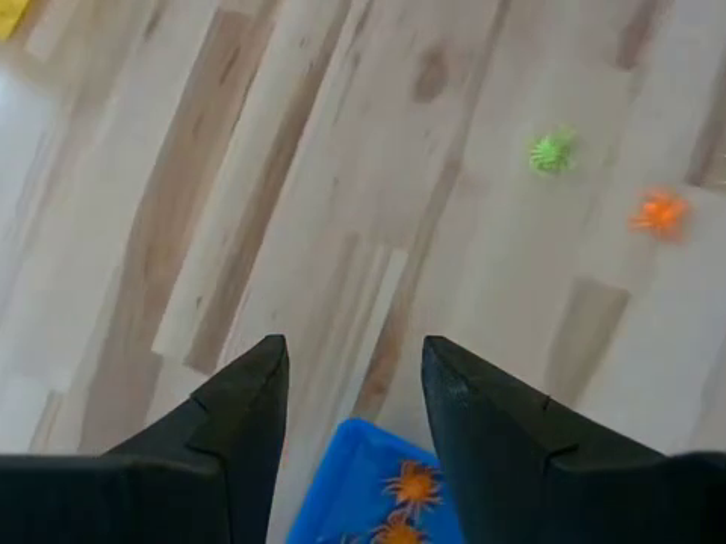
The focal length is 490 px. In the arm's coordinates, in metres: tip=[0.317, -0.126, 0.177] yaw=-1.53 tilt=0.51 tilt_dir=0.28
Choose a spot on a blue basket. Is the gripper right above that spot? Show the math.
Blue basket: pixel (348, 506)
Spot straight below the gripper: (375, 353)
Gap right in the picture ~ -0.018 m
Gap up in the picture ~ -0.087 m
Picture right, in the arm's axes = (cos(yaw), sin(yaw)) = (cos(-1.53), sin(-1.53)) = (0.041, -0.999)
Picture up, in the arm's axes = (-sin(yaw), cos(yaw)) = (0.999, 0.041)
Move = gap right * picture right + gap up * picture up = -0.018 * (0.041, -0.999) + (-0.087) * (0.999, 0.041) = (-0.088, 0.014) m
Goal = tip + move = (0.317, -0.126) + (-0.088, 0.014) = (0.229, -0.112) m
Distance to move = sqrt((-0.088)**2 + 0.014**2) = 0.089 m
Lined up (within 0.02 m)? 0.089 >= 0.02, so no
